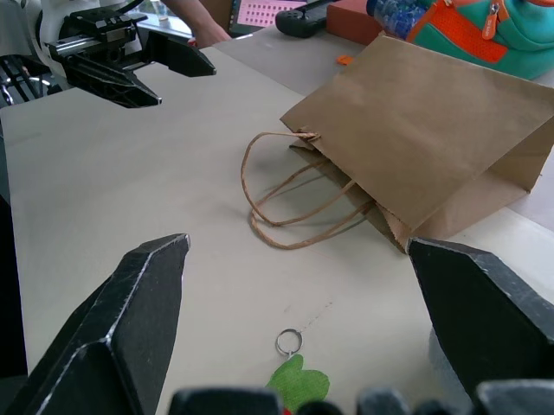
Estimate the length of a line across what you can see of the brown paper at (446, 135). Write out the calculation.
Actual size ~ 20.7 cm
Endpoints: (364, 50), (511, 202)
Apparent size = sqrt((511 - 364)**2 + (202 - 50)**2) = 211 px
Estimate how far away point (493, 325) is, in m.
0.067
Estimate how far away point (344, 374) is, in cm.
20.5
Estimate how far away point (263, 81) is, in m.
0.515
